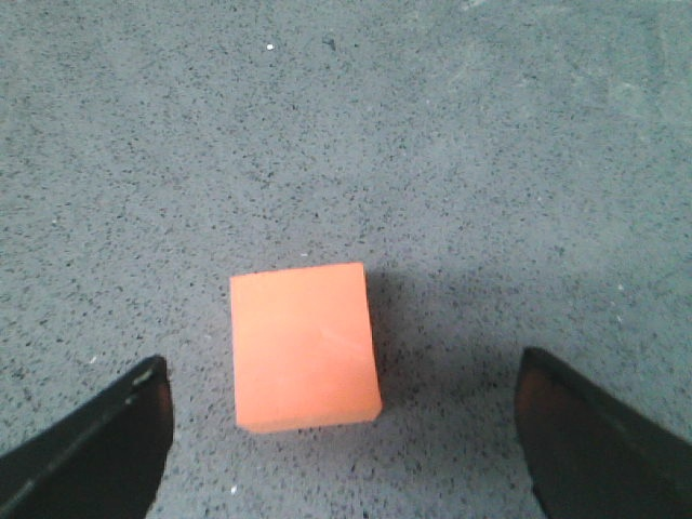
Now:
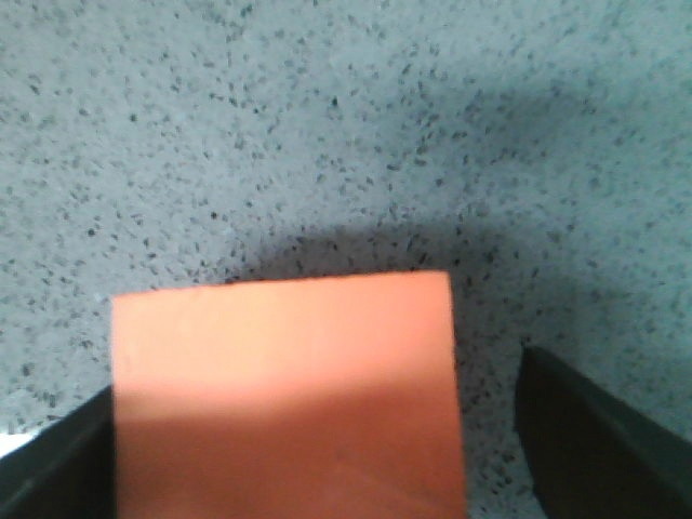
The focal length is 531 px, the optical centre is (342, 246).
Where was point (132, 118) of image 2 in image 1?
[213, 229]
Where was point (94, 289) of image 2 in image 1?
[194, 314]
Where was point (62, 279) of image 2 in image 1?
[177, 310]
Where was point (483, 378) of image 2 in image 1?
[402, 349]
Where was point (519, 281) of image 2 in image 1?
[417, 299]
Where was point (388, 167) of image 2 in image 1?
[346, 246]
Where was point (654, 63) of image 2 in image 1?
[477, 191]
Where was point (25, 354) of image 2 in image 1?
[157, 349]
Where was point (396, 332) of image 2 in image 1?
[344, 286]
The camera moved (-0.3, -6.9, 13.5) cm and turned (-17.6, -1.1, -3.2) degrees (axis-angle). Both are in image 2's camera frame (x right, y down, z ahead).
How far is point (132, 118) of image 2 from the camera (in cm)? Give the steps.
Match in image 1: (213, 229)
Lens distortion: small
Without the rotation = (213, 229) rotated by (17.6, 1.1, 3.2) degrees = (222, 52)
Disparity in x = 222 − 132 = 90 px
Pixels from centre = 222 − 342 = -120 px
Depth = (focal length × move right − pixels from centre × move ahead) ÷ disparity = (531 × (-0.3) − (-120) × 13.5) ÷ 90 = (-159.3 − (-1620)) ÷ 90 = 1460.7 ÷ 90 = 16.2 cm
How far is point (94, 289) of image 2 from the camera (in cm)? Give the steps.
Match in image 1: (194, 314)
Lens distortion: small
Without the rotation = (194, 314) rotated by (17.6, 1.1, 3.2) degrees = (205, 141)
Disparity in y = 141 − 289 = -148 px
Pixels from centre = 141 − 246 = -105 px
Depth = (focal length × move down − pixels from centre × move ahead) ÷ disparity = (531 × (-6.9) − (-105) × 13.5) ÷ (-148) = (-3663.9 − (-1417.5)) ÷ (-148) = -2246.4 ÷ (-148) = 15.2 cm
